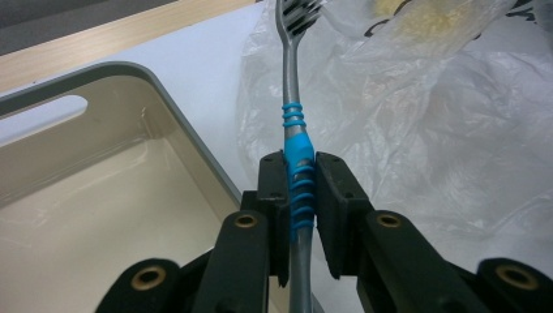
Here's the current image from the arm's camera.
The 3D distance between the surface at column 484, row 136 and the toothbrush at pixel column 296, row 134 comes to 33.8 cm.
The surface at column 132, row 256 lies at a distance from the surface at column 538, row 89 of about 52.6 cm.
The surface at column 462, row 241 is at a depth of 26.2 cm.
